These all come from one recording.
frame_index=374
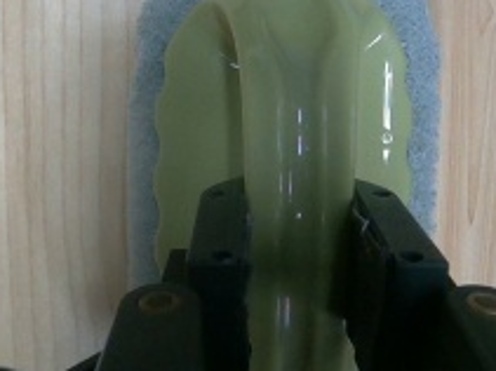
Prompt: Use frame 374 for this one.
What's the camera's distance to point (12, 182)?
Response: Roughly 15.3 cm.

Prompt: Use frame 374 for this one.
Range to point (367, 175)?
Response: Roughly 10.8 cm.

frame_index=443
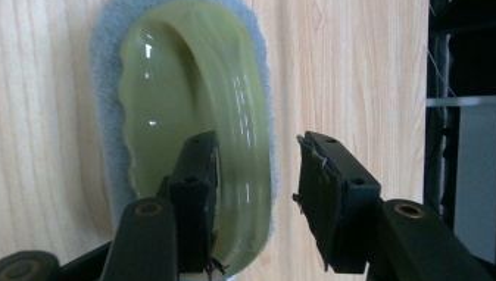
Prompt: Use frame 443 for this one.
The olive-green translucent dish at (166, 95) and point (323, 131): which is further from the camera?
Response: Point (323, 131).

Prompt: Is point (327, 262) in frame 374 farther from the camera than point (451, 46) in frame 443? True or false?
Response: False.

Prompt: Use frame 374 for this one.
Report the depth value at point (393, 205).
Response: Roughly 9.2 cm.

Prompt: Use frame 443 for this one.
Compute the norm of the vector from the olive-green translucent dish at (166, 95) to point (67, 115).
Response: Roughly 6.2 cm.

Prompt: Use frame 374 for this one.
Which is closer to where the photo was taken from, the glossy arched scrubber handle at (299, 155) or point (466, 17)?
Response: The glossy arched scrubber handle at (299, 155).

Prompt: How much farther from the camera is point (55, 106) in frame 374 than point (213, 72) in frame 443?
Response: 6.7 cm.

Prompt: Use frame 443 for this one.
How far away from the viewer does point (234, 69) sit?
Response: Roughly 9.1 cm.

